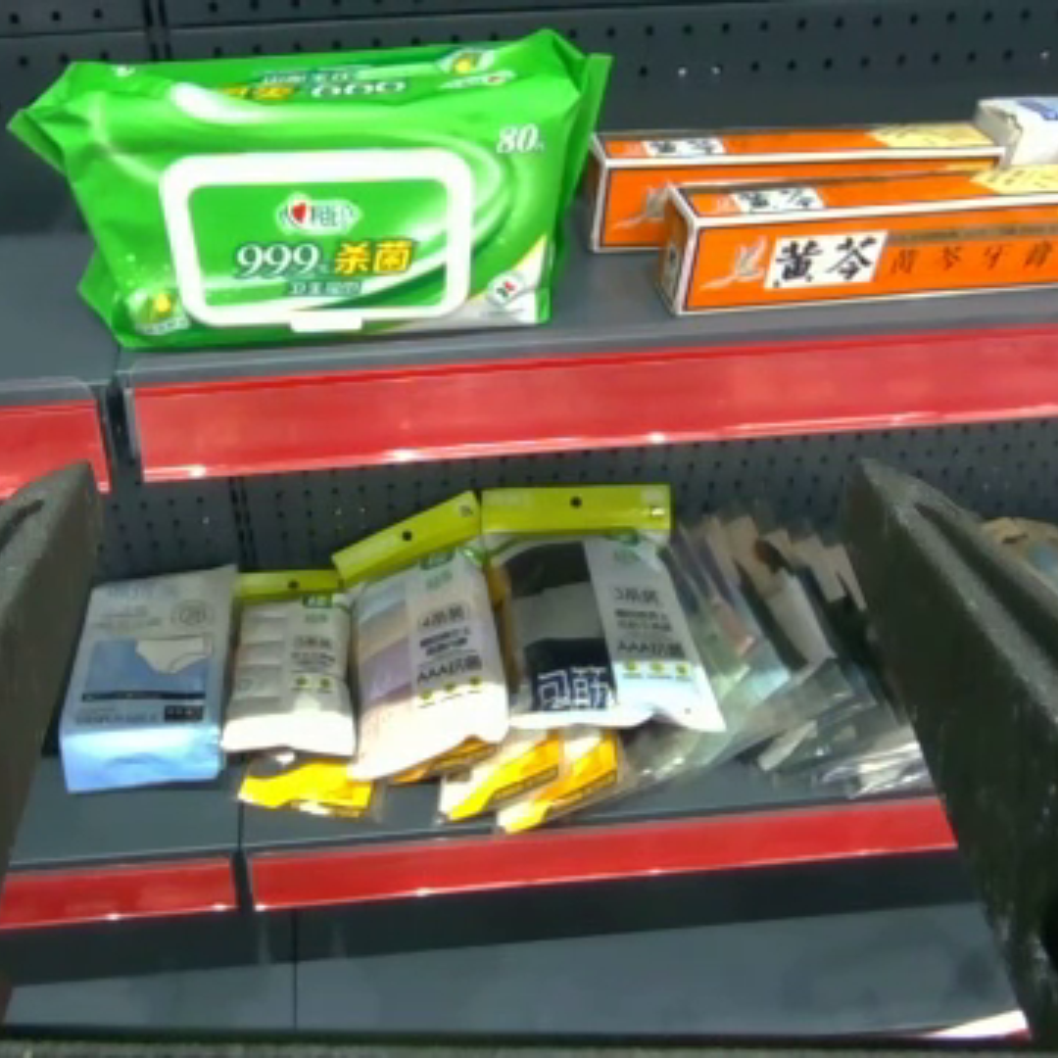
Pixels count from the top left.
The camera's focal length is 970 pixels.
Give the true size of the green wipes pack at column 307, row 192 along its longest axis.
Answer:
0.183 metres
Estimate depth: the green wipes pack at column 307, row 192.
Answer:
0.350 metres
Does the green wipes pack at column 307, row 192 measure wider than 0.19 metres across?
Answer:
no
